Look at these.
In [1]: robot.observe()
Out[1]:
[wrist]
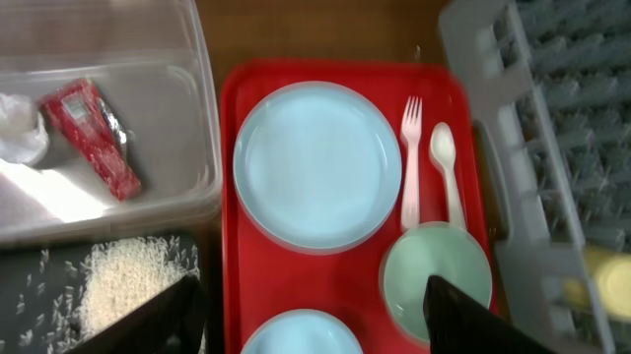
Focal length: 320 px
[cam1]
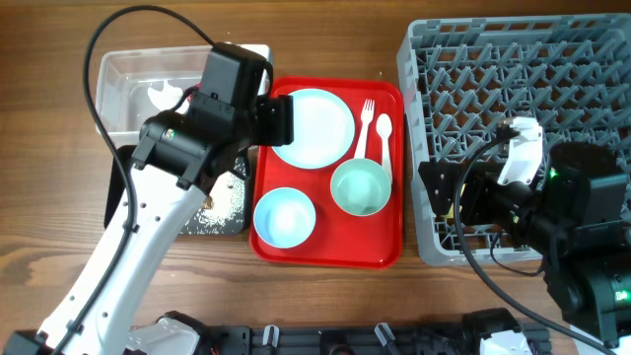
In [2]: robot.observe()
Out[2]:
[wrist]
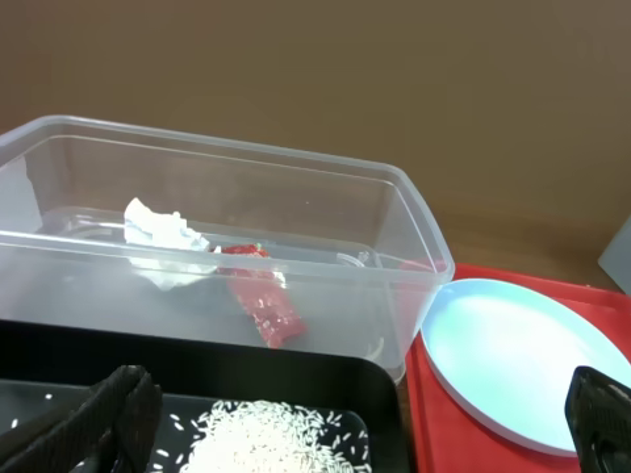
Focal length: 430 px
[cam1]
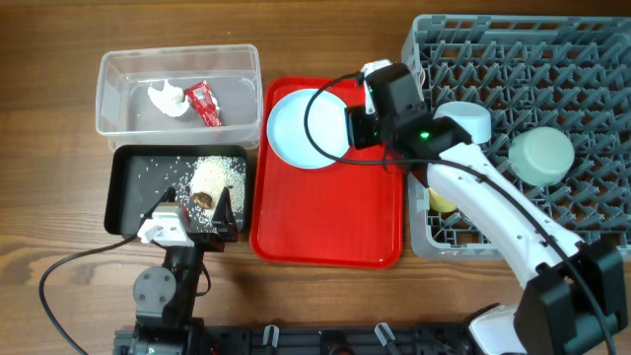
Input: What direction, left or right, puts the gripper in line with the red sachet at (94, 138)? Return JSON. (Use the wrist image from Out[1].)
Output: {"value": "left"}
